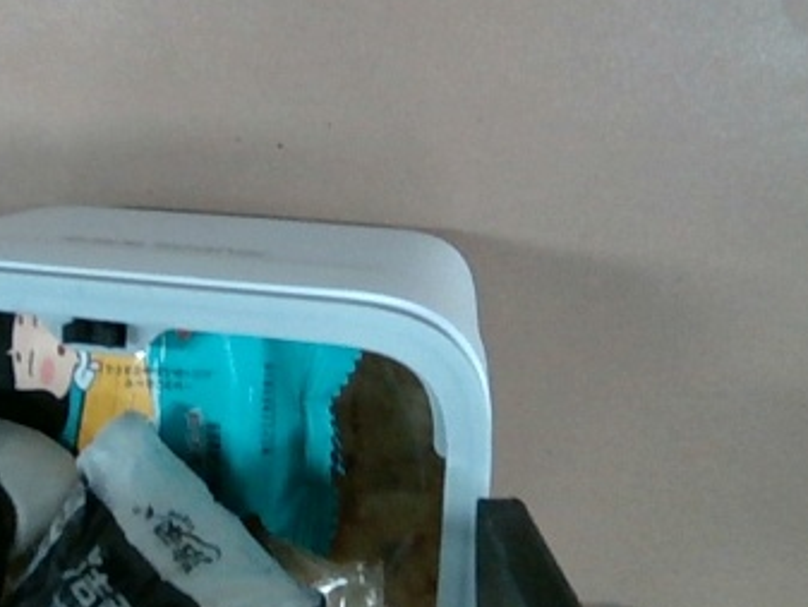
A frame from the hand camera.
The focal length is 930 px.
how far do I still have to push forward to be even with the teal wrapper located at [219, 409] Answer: 2.4 centimetres
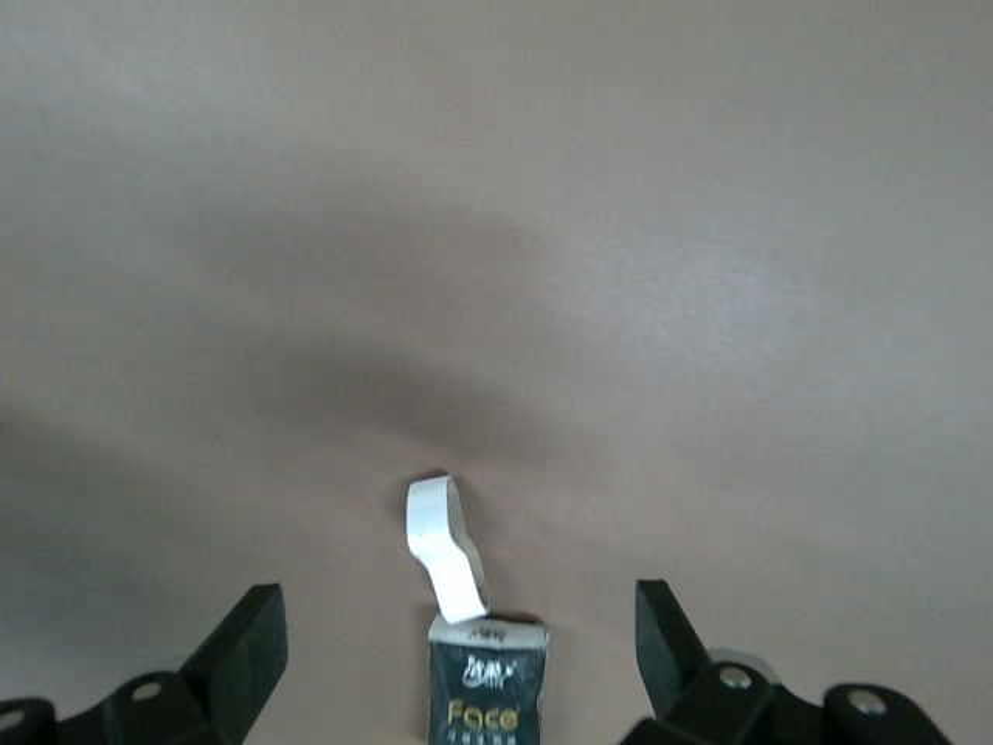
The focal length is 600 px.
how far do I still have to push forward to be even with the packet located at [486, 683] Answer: 8.9 centimetres
